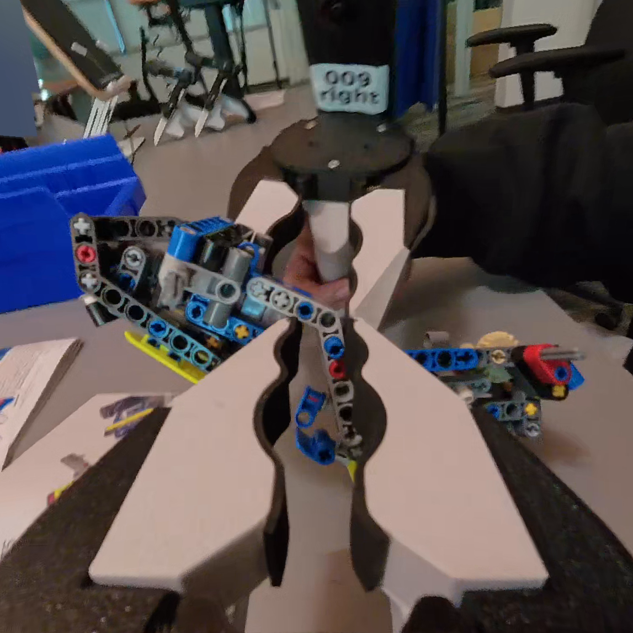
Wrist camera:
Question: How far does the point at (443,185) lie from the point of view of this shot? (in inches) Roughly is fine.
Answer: Approximately 12 in.

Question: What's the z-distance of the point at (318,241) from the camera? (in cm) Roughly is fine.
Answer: Approximately 26 cm.

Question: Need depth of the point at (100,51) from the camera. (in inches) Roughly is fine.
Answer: Approximately 46 in.

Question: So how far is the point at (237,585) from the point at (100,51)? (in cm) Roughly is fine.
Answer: Approximately 139 cm.

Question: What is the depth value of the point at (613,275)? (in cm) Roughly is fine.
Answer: Approximately 32 cm.

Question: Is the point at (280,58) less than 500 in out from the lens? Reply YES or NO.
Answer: YES.

